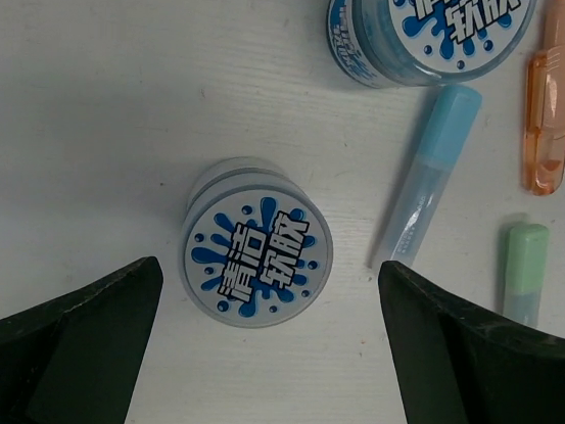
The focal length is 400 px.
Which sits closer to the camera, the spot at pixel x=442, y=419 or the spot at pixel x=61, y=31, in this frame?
spot at pixel x=442, y=419
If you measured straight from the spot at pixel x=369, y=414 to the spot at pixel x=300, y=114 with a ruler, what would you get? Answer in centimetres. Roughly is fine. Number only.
22
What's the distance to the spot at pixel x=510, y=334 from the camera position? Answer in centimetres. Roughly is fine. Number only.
8
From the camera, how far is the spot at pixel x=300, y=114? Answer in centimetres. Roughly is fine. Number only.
22
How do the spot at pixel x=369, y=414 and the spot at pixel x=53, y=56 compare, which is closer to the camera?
spot at pixel x=53, y=56
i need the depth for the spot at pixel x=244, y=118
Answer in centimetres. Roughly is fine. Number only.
22
